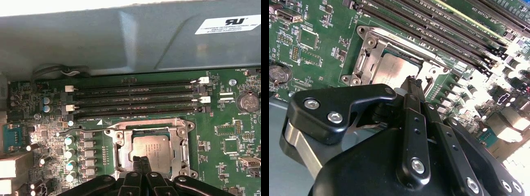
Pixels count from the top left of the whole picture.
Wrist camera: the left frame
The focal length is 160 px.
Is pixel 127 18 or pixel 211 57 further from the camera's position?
pixel 211 57

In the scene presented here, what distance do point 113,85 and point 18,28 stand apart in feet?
0.379

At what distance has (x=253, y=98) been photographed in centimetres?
17.8

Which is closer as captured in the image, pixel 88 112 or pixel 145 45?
pixel 145 45

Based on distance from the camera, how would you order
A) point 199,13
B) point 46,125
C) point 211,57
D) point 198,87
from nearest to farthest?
1. point 199,13
2. point 211,57
3. point 198,87
4. point 46,125

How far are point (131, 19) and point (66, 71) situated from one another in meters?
0.112

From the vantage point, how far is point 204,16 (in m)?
0.068

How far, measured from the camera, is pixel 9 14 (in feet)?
0.214

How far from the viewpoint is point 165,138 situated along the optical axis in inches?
6.94

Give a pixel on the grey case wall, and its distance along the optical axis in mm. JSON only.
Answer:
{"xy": [122, 40], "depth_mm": 98}

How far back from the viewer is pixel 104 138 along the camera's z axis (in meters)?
0.185

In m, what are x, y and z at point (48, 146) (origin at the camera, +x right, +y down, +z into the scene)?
(-0.096, 0.055, 0.187)

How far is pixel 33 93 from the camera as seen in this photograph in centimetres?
18.8

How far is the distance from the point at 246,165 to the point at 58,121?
21.4cm

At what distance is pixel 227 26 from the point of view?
80 mm

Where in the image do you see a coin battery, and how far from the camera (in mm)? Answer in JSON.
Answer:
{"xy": [248, 101], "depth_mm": 178}

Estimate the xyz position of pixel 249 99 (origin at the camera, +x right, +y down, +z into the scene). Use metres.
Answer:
(0.132, -0.001, 0.178)

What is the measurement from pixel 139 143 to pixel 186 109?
0.065 meters

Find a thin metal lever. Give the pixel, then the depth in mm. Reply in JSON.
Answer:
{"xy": [82, 130], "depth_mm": 183}

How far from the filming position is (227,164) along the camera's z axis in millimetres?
183

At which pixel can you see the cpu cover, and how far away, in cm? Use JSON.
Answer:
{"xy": [179, 143], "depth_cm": 17.7}
